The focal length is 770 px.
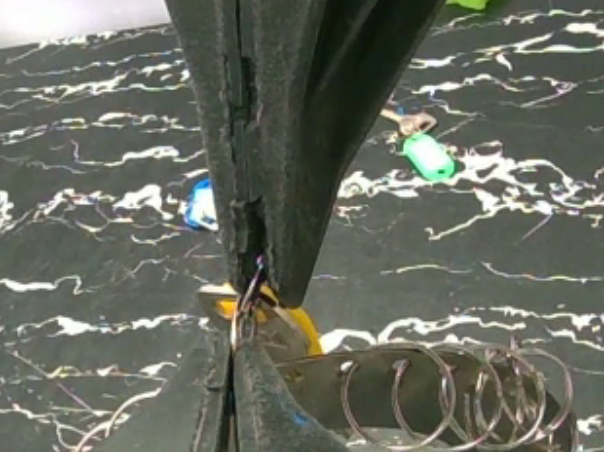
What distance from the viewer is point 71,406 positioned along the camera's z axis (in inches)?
18.30

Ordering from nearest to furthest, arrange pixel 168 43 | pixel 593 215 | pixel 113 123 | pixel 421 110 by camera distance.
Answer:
pixel 593 215 → pixel 421 110 → pixel 113 123 → pixel 168 43

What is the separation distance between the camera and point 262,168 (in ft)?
0.421

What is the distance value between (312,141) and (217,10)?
0.094ft

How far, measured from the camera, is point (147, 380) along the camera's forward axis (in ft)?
1.527

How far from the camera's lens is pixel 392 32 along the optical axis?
154 millimetres

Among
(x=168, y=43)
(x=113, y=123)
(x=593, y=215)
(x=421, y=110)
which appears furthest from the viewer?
(x=168, y=43)

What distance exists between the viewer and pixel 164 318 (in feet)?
1.635

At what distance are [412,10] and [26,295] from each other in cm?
46.3

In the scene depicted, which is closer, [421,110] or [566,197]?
[566,197]

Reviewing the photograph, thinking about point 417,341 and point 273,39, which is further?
point 417,341

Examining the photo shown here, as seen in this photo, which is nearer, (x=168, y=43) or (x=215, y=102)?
(x=215, y=102)

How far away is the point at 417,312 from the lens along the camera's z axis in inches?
17.87

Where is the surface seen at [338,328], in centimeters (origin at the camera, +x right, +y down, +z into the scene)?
(2.1, 6.2, 46.0)

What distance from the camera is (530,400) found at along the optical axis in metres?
0.170

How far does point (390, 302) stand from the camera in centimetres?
46.5

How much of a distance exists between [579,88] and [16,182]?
459 millimetres

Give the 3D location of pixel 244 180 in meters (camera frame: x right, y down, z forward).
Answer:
(-0.010, -0.008, 0.130)

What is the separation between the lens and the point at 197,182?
590mm

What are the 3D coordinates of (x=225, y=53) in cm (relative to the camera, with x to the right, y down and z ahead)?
(-1.2, -2.7, 12.0)

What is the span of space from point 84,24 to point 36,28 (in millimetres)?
67

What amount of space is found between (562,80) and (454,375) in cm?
45.5

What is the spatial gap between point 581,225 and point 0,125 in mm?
536
